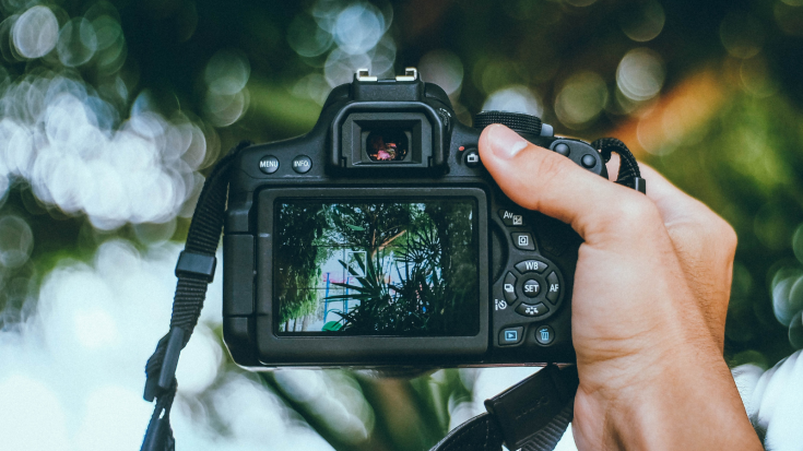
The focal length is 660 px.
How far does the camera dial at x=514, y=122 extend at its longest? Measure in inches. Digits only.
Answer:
1.0
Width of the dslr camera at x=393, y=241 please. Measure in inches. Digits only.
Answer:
4.3
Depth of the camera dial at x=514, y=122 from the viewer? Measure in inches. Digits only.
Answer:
8.2
